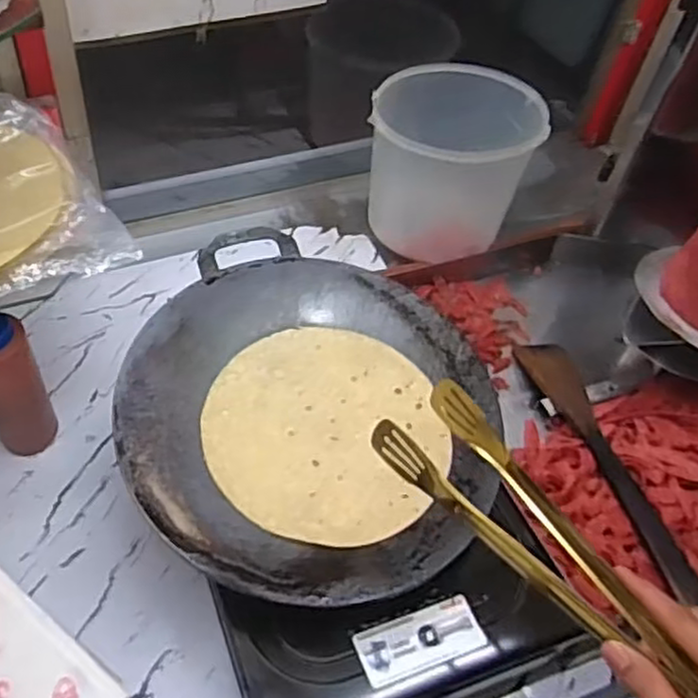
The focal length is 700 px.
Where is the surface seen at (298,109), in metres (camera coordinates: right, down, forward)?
(-0.087, -0.401, 1.112)

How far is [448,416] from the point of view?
0.574 m

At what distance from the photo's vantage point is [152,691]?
2.013ft

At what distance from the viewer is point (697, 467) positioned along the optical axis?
0.703 metres

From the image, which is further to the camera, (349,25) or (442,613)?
(349,25)

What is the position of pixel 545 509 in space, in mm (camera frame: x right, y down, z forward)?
(131, 108, 546)

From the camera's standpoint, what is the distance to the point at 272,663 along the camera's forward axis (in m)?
0.559

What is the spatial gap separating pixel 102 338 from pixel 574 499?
0.537 m

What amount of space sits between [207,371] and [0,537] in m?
0.268

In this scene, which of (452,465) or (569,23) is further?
(569,23)

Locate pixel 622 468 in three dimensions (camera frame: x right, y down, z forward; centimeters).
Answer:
(23.6, 10.0, 69.8)

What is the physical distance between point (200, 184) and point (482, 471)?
0.603 meters

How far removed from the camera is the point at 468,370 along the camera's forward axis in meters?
0.677

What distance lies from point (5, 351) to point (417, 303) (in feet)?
1.313

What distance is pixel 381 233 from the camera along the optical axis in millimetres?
962

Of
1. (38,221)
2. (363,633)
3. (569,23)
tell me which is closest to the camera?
(38,221)

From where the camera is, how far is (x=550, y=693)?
0.655m

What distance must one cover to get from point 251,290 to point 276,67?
0.594 meters

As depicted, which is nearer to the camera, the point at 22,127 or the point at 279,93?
the point at 22,127

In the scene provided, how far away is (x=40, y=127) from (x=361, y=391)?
0.393 m

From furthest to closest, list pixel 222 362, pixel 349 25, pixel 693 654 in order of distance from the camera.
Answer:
pixel 349 25 > pixel 222 362 > pixel 693 654

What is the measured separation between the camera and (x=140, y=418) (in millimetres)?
606

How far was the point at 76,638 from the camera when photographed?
62.9cm
